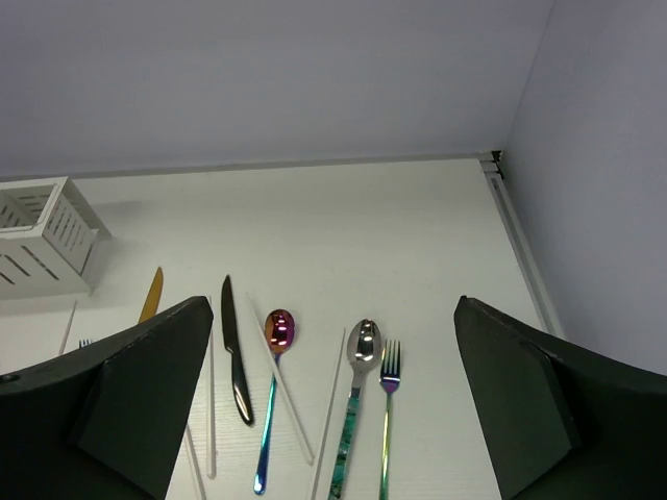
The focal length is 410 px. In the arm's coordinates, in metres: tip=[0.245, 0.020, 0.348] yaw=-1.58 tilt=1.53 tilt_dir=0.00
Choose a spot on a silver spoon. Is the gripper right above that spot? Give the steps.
Silver spoon: at (360, 380)
Spot straight below the gripper: (348, 480)
Gap right in the image ≈ 0.015 m
Gap up in the image ≈ 0.104 m
Image right, in the arm's axes = (cos(yaw), sin(yaw)) = (cos(-1.58), sin(-1.58)) = (-0.009, -1.000)
Image up, in the arm's axes = (-sin(yaw), cos(yaw)) = (1.000, -0.009)
Move = gap right × image right + gap up × image up = 0.015 × (-0.009, -1.000) + 0.104 × (1.000, -0.009) = (0.104, -0.016) m
New position = tip + move = (0.245, 0.020) + (0.104, -0.016) = (0.349, 0.004) m
Length of the move = √(0.104² + (-0.016)²) = 0.105 m
Lined up (within 0.02 m)? 0.105 ≥ 0.02, so no
